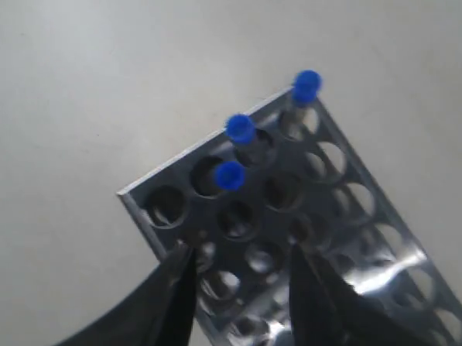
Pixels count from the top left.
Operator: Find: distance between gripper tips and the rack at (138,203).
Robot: 0.081 m
